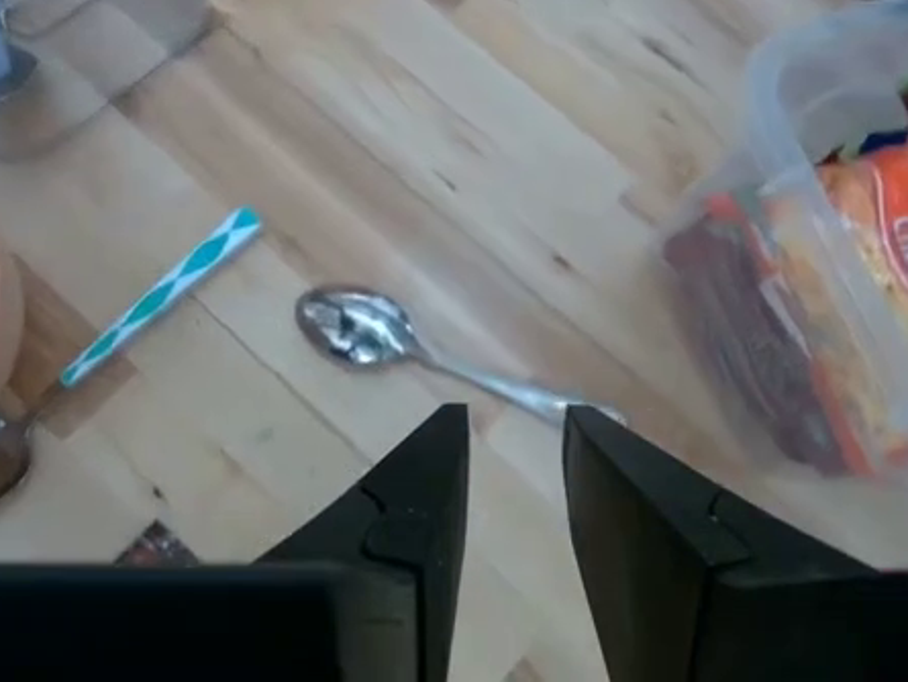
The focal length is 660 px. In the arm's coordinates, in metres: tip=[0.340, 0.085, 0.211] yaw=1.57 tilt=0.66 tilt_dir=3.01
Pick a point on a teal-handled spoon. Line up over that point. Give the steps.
Teal-handled spoon: at (168, 288)
Going straight down, the gripper lands at: (434, 488)
Gap right in the picture ≈ -0.131 m
Gap up in the picture ≈ 0.092 m
Picture right, in the arm's axes = (cos(yaw), sin(yaw)) = (cos(1.57), sin(1.57)) = (0.001, 1.000)
Picture up, in the arm's axes = (-sin(yaw), cos(yaw)) = (-1.000, 0.001)
Move = gap right * picture right + gap up * picture up = -0.131 * (0.001, 1.000) + 0.092 * (-1.000, 0.001) = (-0.092, -0.131) m
Target = tip + move = (0.340, 0.085) + (-0.092, -0.131) = (0.248, -0.046) m
Distance to move = sqrt((-0.092)^2 + (-0.131)^2) = 0.160 m
Lined up already (within 0.02 m)? 0.160 >= 0.02, so no
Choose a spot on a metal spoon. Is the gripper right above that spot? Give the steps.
Metal spoon: at (358, 329)
Going straight down, the gripper lands at: (434, 488)
Gap right in the picture ≈ -0.039 m
Gap up in the picture ≈ 0.077 m
Picture right, in the arm's axes = (cos(yaw), sin(yaw)) = (cos(1.57), sin(1.57)) = (0.001, 1.000)
Picture up, in the arm's axes = (-sin(yaw), cos(yaw)) = (-1.000, 0.001)
Move = gap right * picture right + gap up * picture up = -0.039 * (0.001, 1.000) + 0.077 * (-1.000, 0.001) = (-0.077, -0.039) m
Target = tip + move = (0.340, 0.085) + (-0.077, -0.039) = (0.263, 0.046) m
Distance to move = sqrt((-0.077)^2 + (-0.039)^2) = 0.086 m
Lined up (within 0.02 m)? 0.086 >= 0.02, so no
